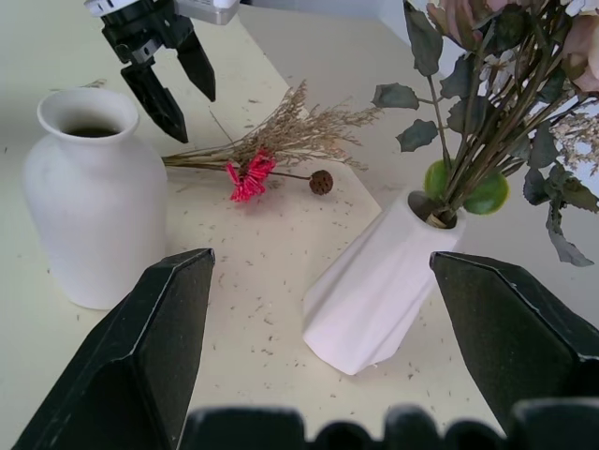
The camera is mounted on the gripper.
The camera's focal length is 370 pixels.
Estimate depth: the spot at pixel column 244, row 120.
48.2 cm

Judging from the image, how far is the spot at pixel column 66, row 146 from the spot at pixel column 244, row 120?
31.8 cm

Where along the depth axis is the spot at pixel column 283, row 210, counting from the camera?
38.7 cm

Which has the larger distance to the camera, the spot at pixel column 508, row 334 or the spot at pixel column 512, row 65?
The spot at pixel column 512, row 65

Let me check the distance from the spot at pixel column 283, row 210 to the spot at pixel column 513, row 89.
24.6 cm

